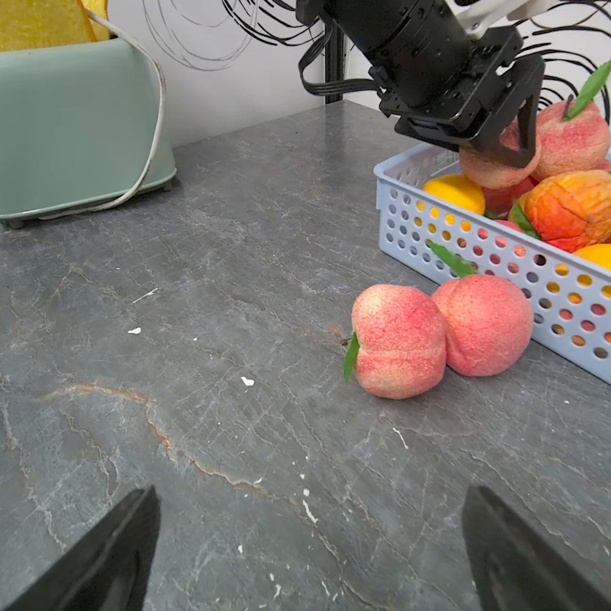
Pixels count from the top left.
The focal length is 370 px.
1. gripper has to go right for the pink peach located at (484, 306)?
Yes.
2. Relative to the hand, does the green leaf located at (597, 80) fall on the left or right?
Right.
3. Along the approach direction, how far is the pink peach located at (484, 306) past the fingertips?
15.4 cm.
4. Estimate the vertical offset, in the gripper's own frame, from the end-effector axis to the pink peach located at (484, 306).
2.8 cm down.
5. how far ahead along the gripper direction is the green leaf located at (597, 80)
30.5 cm.
